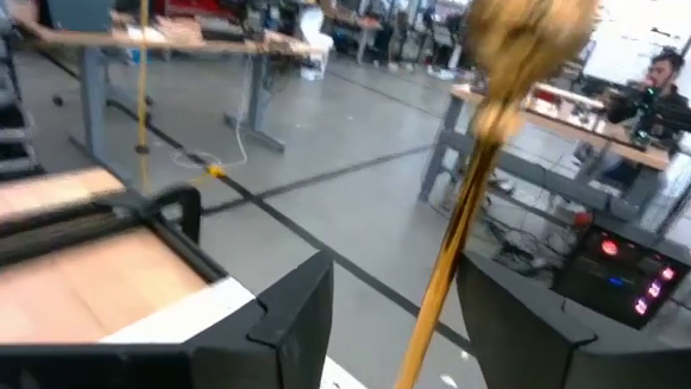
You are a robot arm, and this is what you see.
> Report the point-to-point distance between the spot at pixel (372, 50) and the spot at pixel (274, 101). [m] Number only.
2.73
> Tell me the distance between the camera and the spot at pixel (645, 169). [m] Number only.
1.98
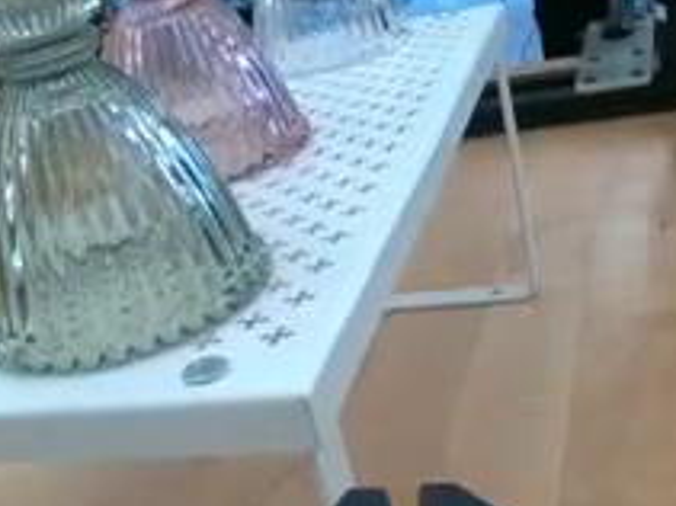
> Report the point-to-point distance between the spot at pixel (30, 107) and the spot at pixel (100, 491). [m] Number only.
0.25
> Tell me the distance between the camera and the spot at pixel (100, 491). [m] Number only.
0.42
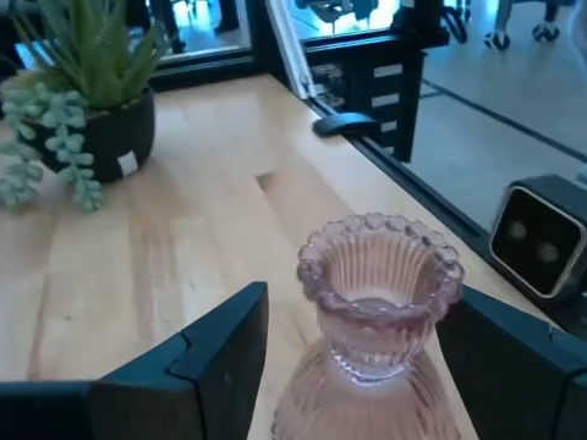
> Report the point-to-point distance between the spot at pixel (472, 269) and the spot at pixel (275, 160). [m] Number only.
0.18
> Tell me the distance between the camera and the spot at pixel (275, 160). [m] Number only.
0.32
